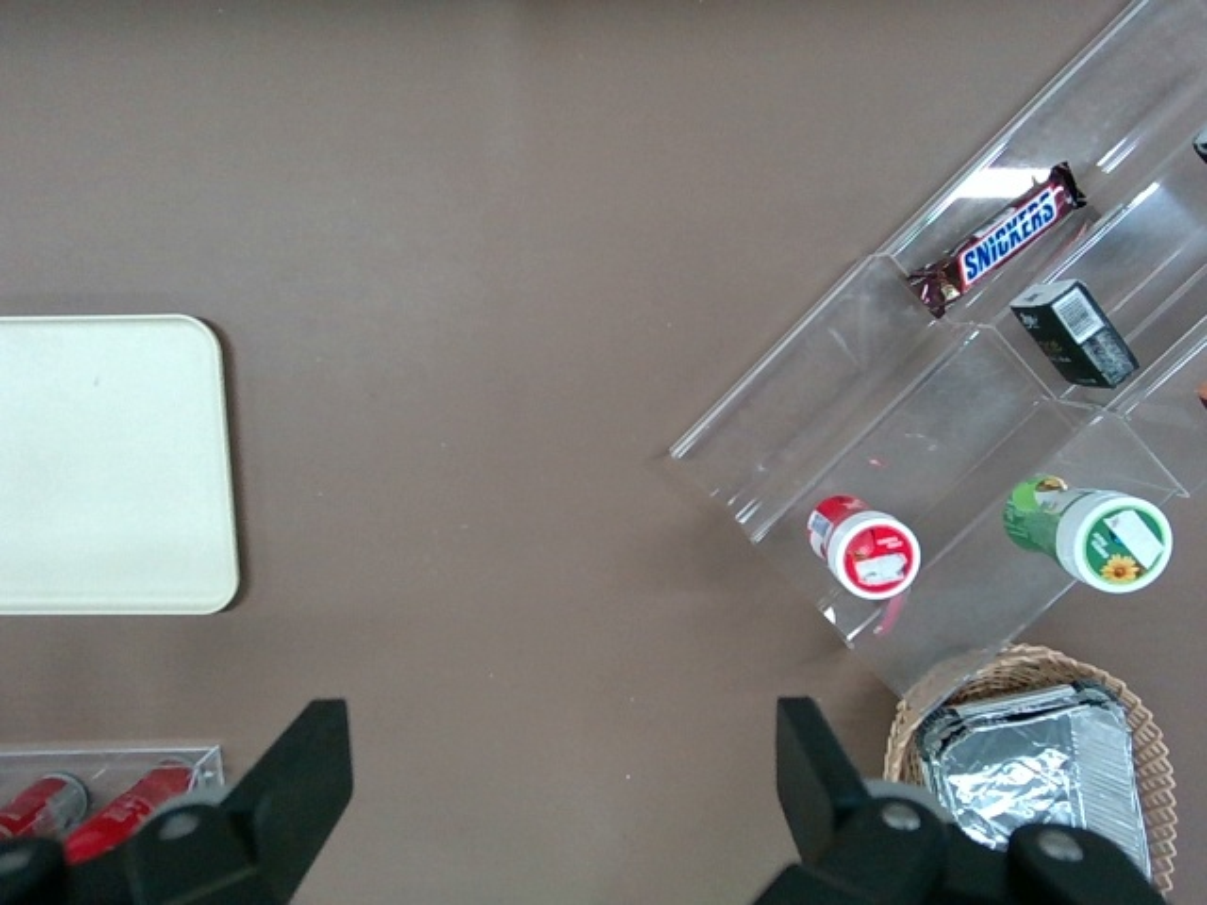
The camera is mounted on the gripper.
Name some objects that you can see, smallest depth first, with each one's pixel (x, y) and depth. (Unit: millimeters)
1. red white bottle: [872, 555], 420 mm
2. small black box: [1062, 317], 467 mm

